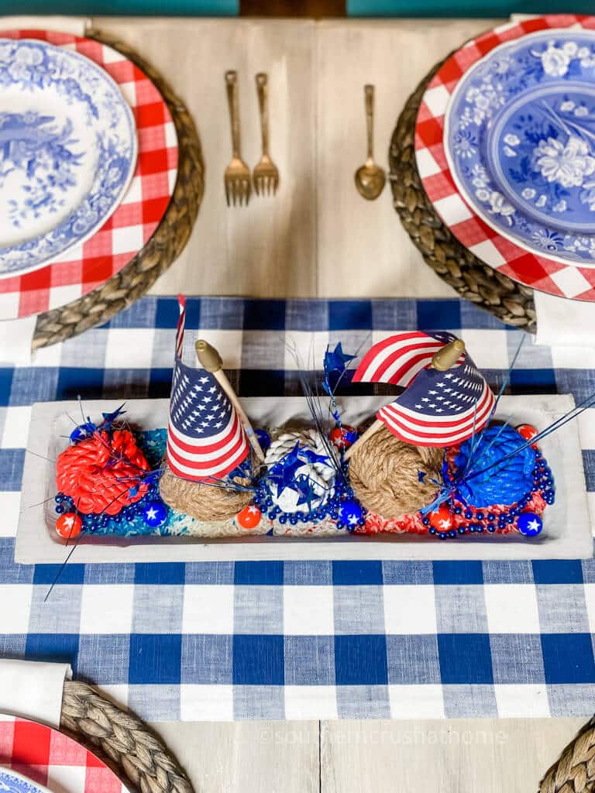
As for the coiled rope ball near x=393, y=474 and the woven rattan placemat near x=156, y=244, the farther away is the woven rattan placemat.
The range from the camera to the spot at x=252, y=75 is 107.5 centimetres.
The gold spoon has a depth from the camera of 102.0 centimetres.
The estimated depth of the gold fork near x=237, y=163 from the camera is 102.1 centimetres.
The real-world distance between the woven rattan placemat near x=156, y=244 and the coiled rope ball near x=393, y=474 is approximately 36.5 centimetres.
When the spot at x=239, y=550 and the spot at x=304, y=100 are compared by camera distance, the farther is the spot at x=304, y=100.
